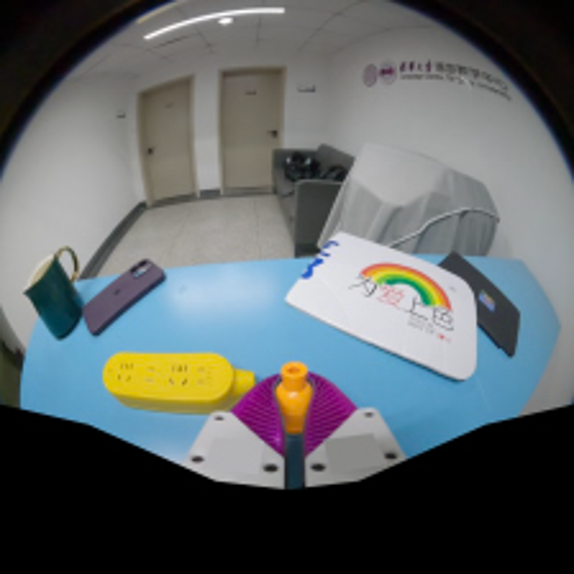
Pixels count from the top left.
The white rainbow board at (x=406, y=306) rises 1.7 cm from the table.
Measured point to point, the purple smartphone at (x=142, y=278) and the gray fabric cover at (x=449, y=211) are 86.8 cm apart.
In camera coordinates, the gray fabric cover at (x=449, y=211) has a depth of 57.9 cm.
